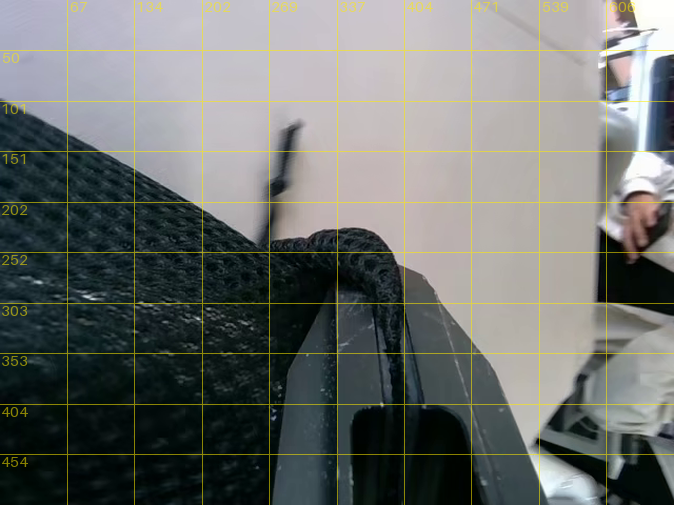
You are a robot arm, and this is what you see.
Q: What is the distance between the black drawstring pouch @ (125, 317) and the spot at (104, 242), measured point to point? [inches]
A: Taking depth into account, the black drawstring pouch @ (125, 317) and the spot at (104, 242) are 0.7 in apart.
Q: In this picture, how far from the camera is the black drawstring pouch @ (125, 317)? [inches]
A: The scene depth at the black drawstring pouch @ (125, 317) is 2.5 in.
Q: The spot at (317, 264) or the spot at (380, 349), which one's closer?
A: The spot at (380, 349) and the spot at (317, 264) differ in depth, and the closer of them is the spot at (380, 349).
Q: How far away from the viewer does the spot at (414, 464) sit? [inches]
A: The spot at (414, 464) has a depth from the camera of 2.4 in.
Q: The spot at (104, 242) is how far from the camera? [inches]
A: The z-distance from the camera to the spot at (104, 242) is 3.0 in.
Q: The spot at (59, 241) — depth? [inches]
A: From where the picture was taken, the spot at (59, 241) is about 2.8 in away.
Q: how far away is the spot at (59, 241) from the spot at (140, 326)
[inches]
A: The segment joining the spot at (140, 326) and the spot at (59, 241) has a length of 0.9 in.
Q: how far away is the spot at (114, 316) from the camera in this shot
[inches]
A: The depth of the spot at (114, 316) is 2.5 in.
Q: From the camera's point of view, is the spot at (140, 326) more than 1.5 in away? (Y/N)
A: Y
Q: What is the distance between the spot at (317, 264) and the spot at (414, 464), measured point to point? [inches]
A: The direct distance between the spot at (317, 264) and the spot at (414, 464) works out to 1.6 in.
